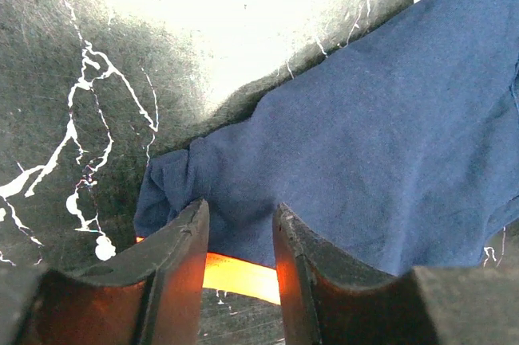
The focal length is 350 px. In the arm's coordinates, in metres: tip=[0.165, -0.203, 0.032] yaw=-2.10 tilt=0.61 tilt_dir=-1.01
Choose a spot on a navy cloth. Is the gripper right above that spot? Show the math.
Navy cloth: at (421, 138)
Going straight down, the gripper lands at: (238, 208)
Offset right in the picture: about 0.082 m
Offset up in the picture: about 0.027 m
Picture right, in the arm's axes = (cos(yaw), sin(yaw)) = (cos(-2.10), sin(-2.10)) = (-0.505, -0.863)
Picture up, in the arm's axes = (-sin(yaw), cos(yaw)) = (0.863, -0.505)
Move = offset right * picture right + offset up * picture up = 0.082 * (-0.505, -0.863) + 0.027 * (0.863, -0.505) = (-0.018, -0.084) m
Goal = tip + move = (0.165, -0.203) + (-0.018, -0.084) = (0.147, -0.287) m
Distance to move = sqrt((-0.018)^2 + (-0.084)^2) = 0.086 m
Lined up (within 0.02 m)? 0.086 >= 0.02, so no
